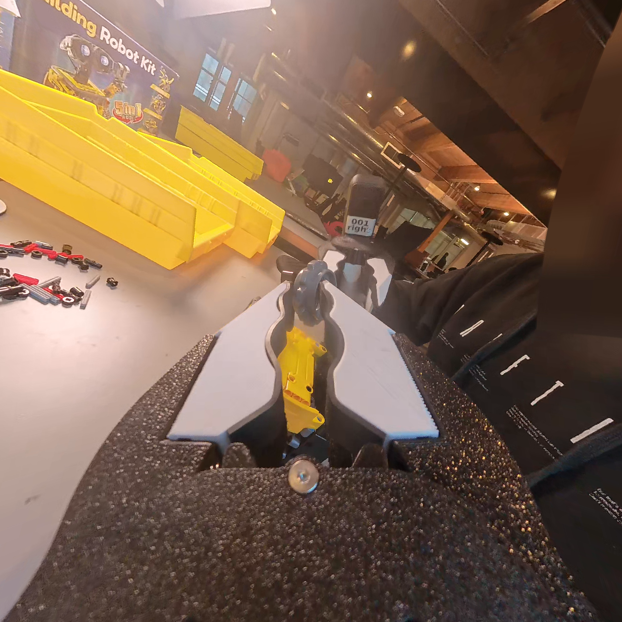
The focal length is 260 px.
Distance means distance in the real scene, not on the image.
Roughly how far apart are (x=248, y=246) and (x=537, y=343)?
1.641 ft

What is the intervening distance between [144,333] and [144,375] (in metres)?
0.053

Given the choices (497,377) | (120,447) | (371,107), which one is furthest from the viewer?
(371,107)

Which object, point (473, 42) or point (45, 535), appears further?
point (473, 42)

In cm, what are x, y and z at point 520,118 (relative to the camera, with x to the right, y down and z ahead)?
(263.9, -243.1, 329.4)

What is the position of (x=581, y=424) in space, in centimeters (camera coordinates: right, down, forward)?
(23.2, 9.7, 22.3)

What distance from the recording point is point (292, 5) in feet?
11.771

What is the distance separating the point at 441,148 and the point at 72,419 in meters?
6.265

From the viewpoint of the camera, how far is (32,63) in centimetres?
38.9

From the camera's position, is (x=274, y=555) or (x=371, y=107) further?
(x=371, y=107)

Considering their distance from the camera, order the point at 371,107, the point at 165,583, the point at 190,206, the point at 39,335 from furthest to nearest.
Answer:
the point at 371,107
the point at 190,206
the point at 39,335
the point at 165,583

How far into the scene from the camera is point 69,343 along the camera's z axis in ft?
0.679

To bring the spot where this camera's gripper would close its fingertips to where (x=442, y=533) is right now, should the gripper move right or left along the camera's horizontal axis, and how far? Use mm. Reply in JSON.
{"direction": "right", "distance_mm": 22}

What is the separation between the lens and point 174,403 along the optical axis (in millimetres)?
71

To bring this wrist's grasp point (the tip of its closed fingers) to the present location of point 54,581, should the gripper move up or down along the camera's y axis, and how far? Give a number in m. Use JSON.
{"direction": "down", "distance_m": 0.058}

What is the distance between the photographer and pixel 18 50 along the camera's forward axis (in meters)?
0.371

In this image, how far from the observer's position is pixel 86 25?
0.410m

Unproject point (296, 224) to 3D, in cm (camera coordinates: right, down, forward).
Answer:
(-5.2, -31.5, 94.8)

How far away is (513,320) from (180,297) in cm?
41.6

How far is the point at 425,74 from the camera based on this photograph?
3338mm

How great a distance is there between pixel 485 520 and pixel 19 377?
255mm

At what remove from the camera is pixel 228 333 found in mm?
96

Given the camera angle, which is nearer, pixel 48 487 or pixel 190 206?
pixel 48 487

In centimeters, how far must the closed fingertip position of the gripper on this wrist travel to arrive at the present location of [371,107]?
619.5

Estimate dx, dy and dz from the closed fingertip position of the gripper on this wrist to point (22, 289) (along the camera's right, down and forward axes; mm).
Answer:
(-238, -4, 63)

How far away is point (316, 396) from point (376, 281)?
0.148 m

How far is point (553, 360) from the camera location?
262 millimetres
